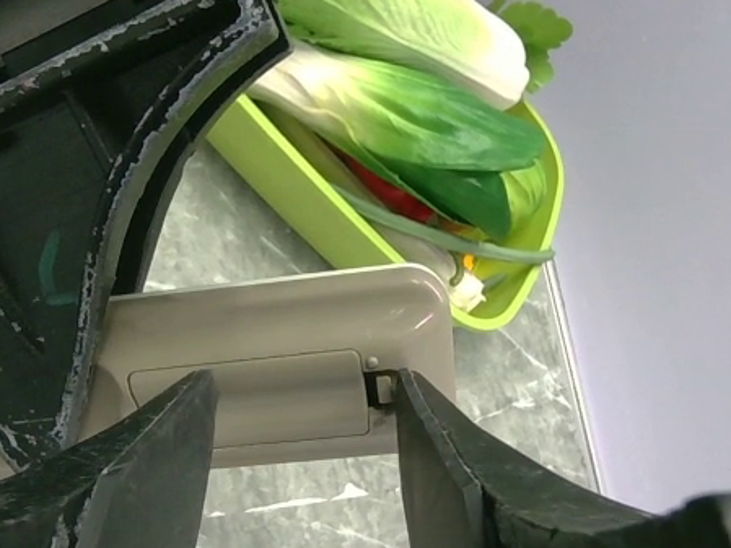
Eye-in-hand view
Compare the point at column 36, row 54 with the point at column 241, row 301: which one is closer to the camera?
the point at column 36, row 54
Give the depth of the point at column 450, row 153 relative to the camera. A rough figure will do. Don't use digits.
forty centimetres
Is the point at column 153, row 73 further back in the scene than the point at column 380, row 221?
no
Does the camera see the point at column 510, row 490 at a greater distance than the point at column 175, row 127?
no
